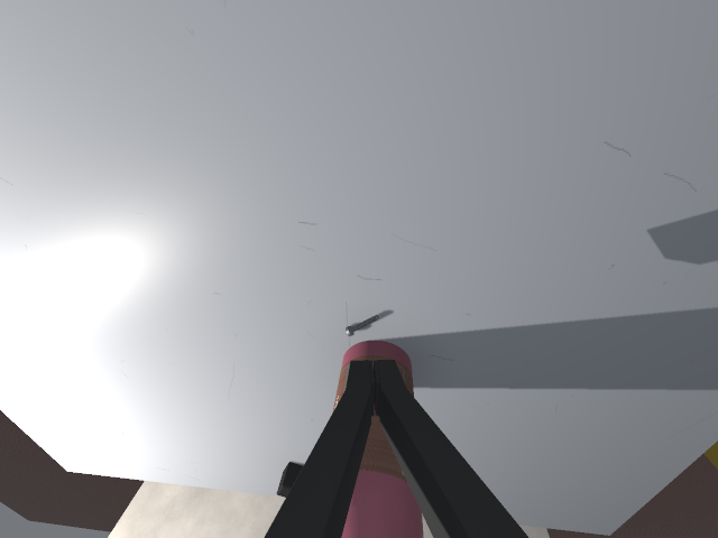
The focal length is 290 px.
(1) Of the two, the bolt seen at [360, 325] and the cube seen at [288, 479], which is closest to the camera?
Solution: the bolt
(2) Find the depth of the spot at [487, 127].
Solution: 14.1 cm
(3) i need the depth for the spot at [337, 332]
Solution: 22.2 cm
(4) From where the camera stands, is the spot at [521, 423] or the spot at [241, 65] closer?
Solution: the spot at [241, 65]
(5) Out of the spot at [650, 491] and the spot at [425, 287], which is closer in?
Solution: the spot at [425, 287]
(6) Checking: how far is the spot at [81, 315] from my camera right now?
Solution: 24.2 cm
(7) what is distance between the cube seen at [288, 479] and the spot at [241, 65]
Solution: 38.2 cm
